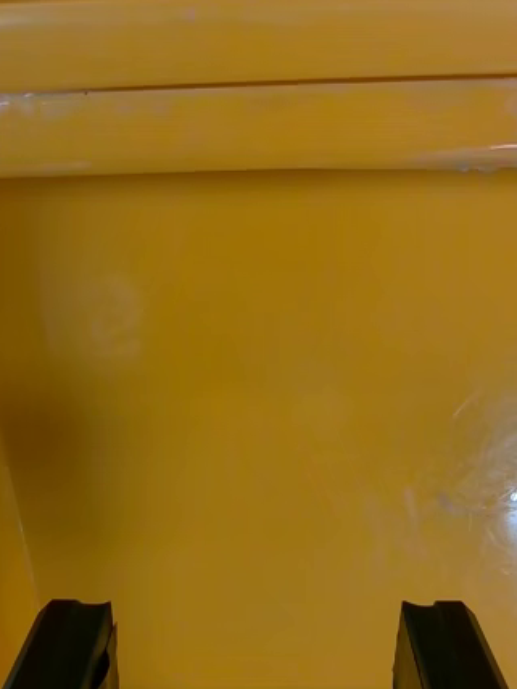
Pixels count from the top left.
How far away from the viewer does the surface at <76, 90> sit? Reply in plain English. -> Approximately 11.3 cm.
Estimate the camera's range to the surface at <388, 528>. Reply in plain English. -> 23.4 cm.
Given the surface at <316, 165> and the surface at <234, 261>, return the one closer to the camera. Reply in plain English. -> The surface at <316, 165> is nearer the lens.
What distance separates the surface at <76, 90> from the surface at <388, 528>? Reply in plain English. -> roughly 18.4 cm
